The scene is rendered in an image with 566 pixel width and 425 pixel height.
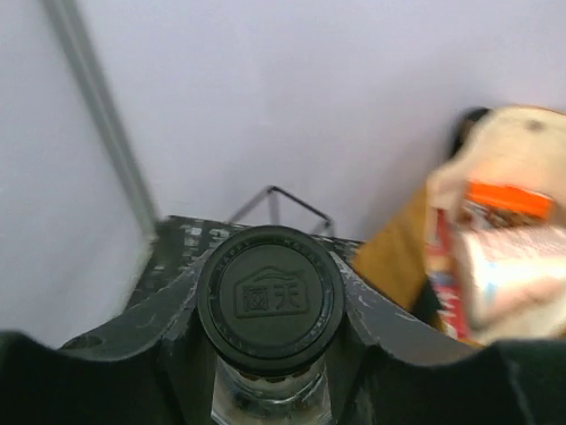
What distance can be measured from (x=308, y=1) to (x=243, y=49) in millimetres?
98

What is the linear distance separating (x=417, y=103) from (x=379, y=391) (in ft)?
1.691

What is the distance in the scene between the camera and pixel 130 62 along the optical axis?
0.569 m

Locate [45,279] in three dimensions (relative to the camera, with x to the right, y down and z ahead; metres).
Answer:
(-0.313, 0.088, 0.577)

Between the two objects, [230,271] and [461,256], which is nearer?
[230,271]

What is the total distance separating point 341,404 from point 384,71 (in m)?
0.469

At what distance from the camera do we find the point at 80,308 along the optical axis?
662 millimetres

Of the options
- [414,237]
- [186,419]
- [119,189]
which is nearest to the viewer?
[186,419]

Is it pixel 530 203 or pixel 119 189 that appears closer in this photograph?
pixel 530 203

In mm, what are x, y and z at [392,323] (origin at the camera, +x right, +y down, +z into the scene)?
(21, 21, 85)

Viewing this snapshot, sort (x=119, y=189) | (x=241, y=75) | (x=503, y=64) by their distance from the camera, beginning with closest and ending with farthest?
(x=503, y=64)
(x=241, y=75)
(x=119, y=189)

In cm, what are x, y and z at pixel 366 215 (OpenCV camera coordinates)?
(13.2, 0.5, 70.6)

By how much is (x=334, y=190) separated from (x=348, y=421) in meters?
0.591

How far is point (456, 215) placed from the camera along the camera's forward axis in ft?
1.972

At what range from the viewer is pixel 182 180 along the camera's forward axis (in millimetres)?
733

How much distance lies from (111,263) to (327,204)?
36.7 cm

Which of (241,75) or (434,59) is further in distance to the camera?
(241,75)

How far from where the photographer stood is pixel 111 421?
0.055 m

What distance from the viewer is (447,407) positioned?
0.161 feet

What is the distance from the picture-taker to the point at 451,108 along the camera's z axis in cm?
52.9

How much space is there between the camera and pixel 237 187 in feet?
2.351

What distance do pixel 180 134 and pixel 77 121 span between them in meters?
0.141

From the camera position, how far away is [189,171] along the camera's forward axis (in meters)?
0.711
